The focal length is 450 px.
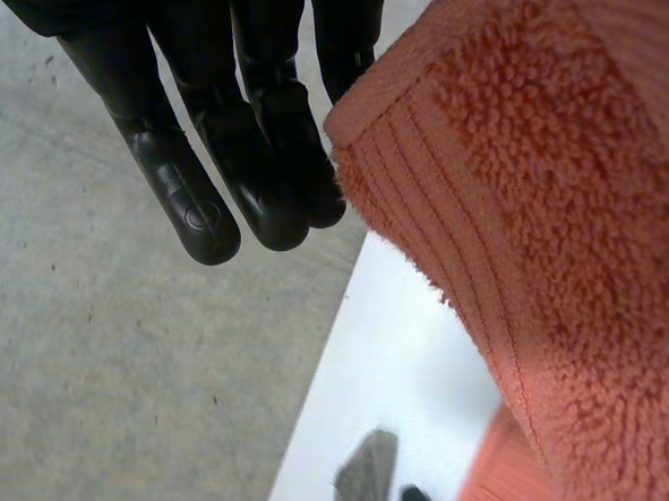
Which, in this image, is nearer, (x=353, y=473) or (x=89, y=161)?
(x=353, y=473)

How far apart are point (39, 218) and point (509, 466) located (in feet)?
1.65

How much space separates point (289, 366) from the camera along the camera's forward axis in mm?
536

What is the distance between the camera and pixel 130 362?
0.48 metres

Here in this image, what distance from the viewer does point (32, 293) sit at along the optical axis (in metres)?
0.46

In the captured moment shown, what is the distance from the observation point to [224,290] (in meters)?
0.52

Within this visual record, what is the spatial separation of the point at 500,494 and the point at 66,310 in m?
0.46

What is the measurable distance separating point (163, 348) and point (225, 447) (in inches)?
5.24

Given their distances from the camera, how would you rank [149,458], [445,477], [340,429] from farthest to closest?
[149,458] → [340,429] → [445,477]

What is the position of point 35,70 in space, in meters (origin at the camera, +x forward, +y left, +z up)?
(0.493, 0.337, 0.204)

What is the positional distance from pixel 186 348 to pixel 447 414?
340 mm

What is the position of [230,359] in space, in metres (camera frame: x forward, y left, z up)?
(0.516, 0.122, -0.127)

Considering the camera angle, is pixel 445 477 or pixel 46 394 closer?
pixel 445 477

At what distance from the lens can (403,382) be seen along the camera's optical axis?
323 mm

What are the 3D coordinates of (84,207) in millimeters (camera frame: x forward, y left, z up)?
(490, 280, 48)

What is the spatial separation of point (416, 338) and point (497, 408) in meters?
0.12

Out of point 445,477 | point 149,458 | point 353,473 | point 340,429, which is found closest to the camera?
point 445,477

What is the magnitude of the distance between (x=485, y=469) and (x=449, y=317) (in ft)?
0.36

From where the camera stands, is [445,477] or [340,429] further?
[340,429]

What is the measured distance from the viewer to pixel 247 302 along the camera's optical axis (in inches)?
20.89

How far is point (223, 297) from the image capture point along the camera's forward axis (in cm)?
52.3

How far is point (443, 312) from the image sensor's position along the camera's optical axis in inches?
12.30

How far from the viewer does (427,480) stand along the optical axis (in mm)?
246
